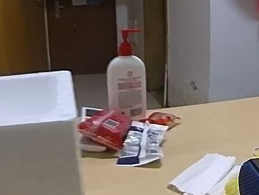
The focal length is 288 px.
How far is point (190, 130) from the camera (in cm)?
56.2
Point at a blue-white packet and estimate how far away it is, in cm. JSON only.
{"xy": [141, 146], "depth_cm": 47.3}
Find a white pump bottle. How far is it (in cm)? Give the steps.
Location: (125, 78)
Edge pixels: (106, 74), (145, 73)
Span in pixels = √((145 − 106)² + (74 − 73)²) = 39 px
Physical span ≈ 8.0 cm
Depth = focal length × physical span / span in pixels = 288 × 8.0 / 39 = 59.1 cm
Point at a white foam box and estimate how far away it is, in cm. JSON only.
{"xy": [4, 152], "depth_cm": 21.8}
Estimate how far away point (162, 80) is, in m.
3.119
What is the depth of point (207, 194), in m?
0.326
